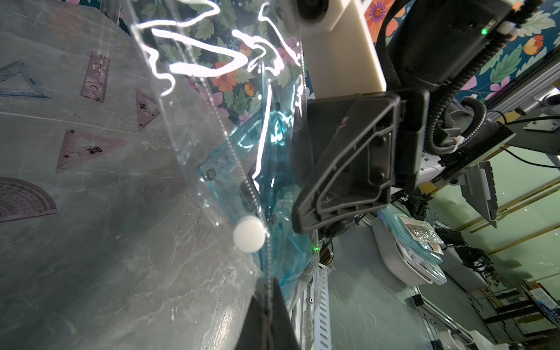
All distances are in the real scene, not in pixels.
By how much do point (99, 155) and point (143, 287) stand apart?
0.659 feet

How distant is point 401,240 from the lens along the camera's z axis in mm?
611

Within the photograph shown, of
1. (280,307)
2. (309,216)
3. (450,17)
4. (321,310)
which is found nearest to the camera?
(280,307)

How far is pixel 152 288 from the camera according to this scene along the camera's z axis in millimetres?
239

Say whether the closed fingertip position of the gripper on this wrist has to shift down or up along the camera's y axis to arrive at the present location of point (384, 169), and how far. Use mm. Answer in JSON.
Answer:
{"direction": "up", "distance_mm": 54}

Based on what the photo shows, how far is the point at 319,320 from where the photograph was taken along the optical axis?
342 mm

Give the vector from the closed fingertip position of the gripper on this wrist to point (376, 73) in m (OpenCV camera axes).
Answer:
(0.069, -0.113, 0.031)

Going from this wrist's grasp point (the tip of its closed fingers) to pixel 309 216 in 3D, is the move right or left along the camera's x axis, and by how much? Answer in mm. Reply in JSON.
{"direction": "right", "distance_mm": 20}

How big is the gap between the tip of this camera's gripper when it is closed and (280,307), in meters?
0.023

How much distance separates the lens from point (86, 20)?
487 millimetres

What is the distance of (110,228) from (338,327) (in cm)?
40.2

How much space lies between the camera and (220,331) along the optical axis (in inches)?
10.00

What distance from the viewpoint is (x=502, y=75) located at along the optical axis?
49.6cm

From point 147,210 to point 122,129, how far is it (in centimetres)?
16.5

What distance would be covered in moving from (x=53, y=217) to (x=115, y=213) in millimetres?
57

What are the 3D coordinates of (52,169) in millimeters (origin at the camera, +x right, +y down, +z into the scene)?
(-281, -8, 251)

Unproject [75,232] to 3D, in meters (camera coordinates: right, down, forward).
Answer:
(-0.227, 0.062, 0.226)

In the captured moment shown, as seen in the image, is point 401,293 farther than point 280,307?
Yes

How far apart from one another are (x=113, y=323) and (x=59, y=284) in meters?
0.064

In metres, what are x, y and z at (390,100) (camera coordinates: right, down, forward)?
(0.066, -0.039, 0.108)

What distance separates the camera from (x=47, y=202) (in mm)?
227

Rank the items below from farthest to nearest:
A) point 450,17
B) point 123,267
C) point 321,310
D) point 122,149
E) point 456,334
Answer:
point 456,334 > point 321,310 > point 122,149 > point 123,267 > point 450,17

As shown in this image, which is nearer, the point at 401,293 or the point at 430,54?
the point at 430,54

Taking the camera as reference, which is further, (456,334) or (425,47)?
(456,334)

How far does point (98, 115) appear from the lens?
34.1 cm

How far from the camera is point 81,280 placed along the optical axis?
0.677ft

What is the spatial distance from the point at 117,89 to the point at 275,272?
496 mm
